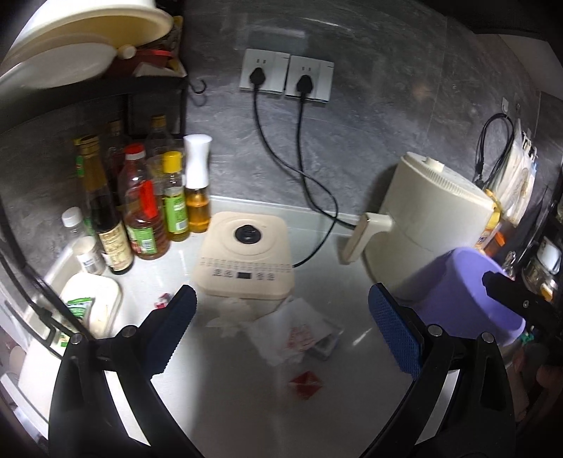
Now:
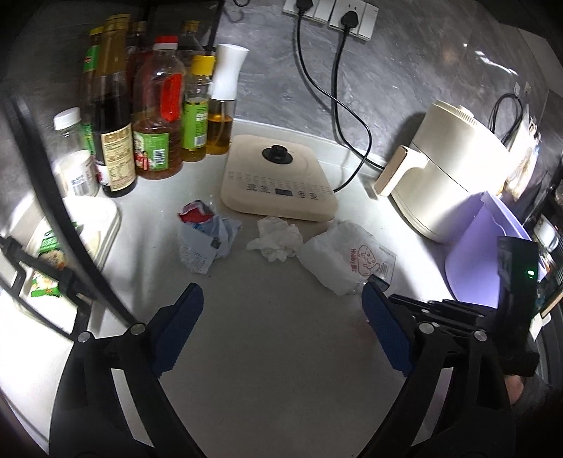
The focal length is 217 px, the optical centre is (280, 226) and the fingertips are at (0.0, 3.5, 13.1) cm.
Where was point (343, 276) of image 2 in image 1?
[279, 353]
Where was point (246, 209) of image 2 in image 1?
[212, 292]
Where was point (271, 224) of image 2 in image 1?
[230, 305]
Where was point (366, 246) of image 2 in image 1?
[307, 325]
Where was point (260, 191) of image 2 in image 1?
[224, 276]
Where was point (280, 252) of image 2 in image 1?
[233, 329]
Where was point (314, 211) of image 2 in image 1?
[269, 292]
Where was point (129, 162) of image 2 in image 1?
[125, 250]
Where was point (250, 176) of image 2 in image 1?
[218, 261]
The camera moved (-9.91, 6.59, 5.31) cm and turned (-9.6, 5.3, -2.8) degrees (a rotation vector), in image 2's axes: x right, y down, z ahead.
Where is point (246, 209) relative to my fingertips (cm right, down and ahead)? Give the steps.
Same point in image 1: (212, 292)
Lens distortion: too large to triangulate
Depth ~ 27.1 cm
Right of the camera = (x - centre x) * depth / focal length = (246 - 280) * 27.1 / 217 = -4.2 cm
Down from the camera = (y - centre y) * depth / focal length = (209 - 226) * 27.1 / 217 = -2.1 cm
Offset = (right, down, depth) - fingertips = (-4.2, -2.1, 27.1) - (0.0, 3.5, 13.1) = (-4.2, -5.6, 14.0) cm
Is that point where the fingertips would close? no
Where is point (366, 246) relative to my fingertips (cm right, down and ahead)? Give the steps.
Same point in image 1: (307, 325)
Lens distortion: small
Corrected for the turn = (307, 325) rotated by (9.6, -5.3, 2.8) degrees = (282, 284)
Shift in x = 282 - 366 = -84 px
Pixels from centre = 282 - 280 = 2 px
Depth = (focal length * move right - pixels from centre * move ahead) / shift = (217 * (-9.91) - 2 * 5.31) / (-84) = (-2150.47 - 10.62) / (-84) = -2161.09 / (-84) = 25.7 cm
Right of the camera ~ 10.8 cm
Down from the camera ~ 2.6 cm
Offset = (right, down, depth) - fingertips = (10.8, 2.6, 25.7) - (0.0, 3.5, 13.1) = (10.8, -0.9, 12.6) cm
Is that point where the fingertips would close? no
